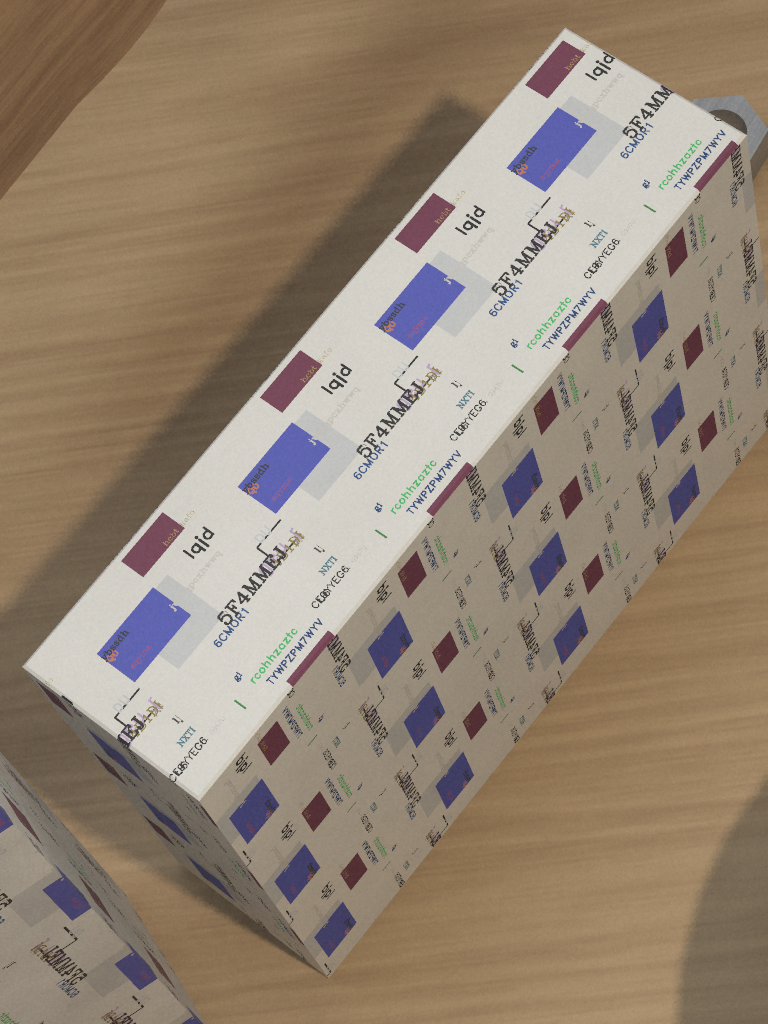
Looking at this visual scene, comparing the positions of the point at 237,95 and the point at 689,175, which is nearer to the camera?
the point at 689,175

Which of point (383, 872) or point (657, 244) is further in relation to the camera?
point (383, 872)

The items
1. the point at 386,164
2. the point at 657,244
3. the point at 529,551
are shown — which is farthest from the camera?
the point at 386,164

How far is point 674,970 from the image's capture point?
826mm

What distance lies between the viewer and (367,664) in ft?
2.407

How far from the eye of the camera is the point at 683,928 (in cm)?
83.1

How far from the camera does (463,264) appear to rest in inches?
29.13

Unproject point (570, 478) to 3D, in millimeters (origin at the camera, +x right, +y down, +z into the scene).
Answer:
(48, -9, 776)

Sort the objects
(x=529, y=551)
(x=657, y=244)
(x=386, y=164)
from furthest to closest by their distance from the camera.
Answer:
(x=386, y=164), (x=529, y=551), (x=657, y=244)

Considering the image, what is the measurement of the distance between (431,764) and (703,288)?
149mm

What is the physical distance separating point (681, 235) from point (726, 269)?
4.3 cm

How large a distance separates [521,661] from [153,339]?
0.182m

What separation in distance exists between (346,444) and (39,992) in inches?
6.10

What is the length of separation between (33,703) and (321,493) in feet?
0.662

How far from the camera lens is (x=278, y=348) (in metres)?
0.926

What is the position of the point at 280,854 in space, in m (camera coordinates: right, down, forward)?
(-0.026, 0.087, 0.758)

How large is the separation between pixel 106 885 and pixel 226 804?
11.1cm

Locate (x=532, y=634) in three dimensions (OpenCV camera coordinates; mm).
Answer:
(41, 34, 819)

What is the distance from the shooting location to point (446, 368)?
0.729 metres

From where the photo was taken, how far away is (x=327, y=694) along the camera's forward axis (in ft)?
2.374

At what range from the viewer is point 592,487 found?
2.601 ft

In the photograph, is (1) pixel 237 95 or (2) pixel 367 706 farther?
(1) pixel 237 95

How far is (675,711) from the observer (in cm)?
85.6
